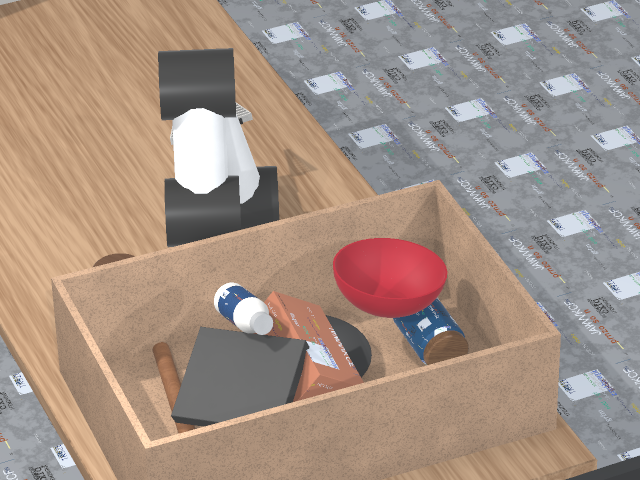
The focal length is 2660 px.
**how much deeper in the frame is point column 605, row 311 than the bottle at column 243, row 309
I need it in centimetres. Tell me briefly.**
Something like 126cm.

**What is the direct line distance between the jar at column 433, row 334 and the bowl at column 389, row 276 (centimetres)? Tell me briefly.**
Best guess: 13cm.

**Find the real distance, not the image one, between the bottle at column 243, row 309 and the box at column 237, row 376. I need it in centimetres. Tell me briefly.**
About 9cm apart.

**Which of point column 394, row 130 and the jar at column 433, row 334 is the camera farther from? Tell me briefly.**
That would be point column 394, row 130.

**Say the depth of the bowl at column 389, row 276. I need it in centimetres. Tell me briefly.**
Looks like 389cm.

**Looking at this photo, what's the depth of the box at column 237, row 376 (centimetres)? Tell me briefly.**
Roughly 367cm.

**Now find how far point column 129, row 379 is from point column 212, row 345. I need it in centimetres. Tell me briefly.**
It comes to 18cm.

